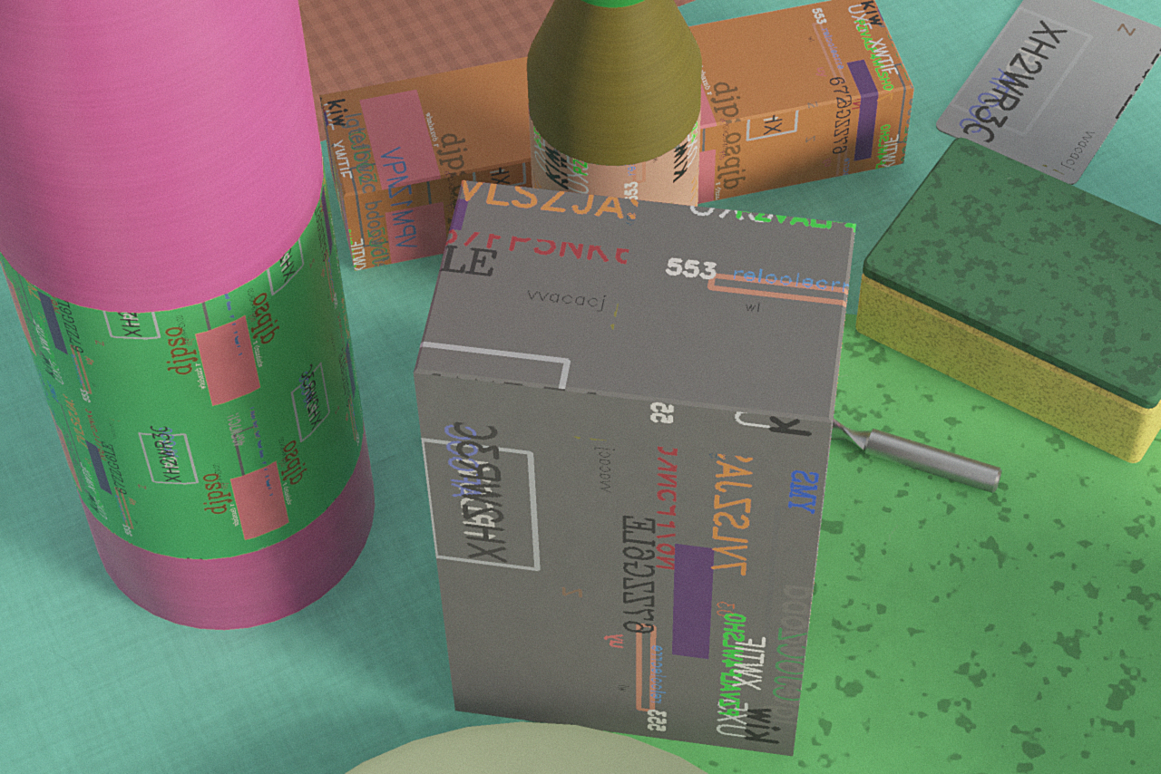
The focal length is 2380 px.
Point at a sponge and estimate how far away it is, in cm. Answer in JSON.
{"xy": [1025, 295], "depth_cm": 74.2}
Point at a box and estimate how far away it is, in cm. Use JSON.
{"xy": [754, 123], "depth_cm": 79.0}
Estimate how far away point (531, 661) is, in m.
0.667
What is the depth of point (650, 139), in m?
0.688
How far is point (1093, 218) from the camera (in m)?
0.760
